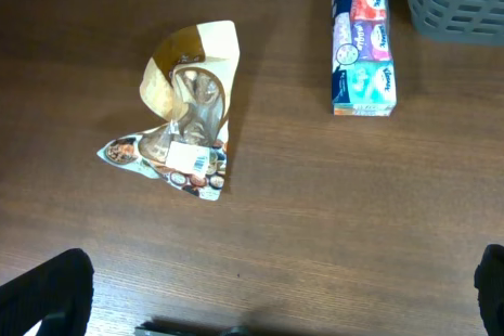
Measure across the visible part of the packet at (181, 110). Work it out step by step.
Real size ≈ 20.0 cm
Edge pixels: (157, 178), (215, 21)
Apparent size = √((215 − 157)² + (178 − 21)²) = 167 px
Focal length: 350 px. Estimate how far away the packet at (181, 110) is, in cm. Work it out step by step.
Distance from the camera = focal length × real size / apparent size = 350 × 20.0 / 167 = 41.9 cm
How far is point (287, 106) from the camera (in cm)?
46.2
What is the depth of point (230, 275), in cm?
41.8
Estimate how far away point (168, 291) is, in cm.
41.9
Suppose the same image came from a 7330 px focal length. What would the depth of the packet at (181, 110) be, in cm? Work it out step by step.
Distance from the camera = focal length × real size / apparent size = 7330 × 20.0 / 167 = 877.8 cm
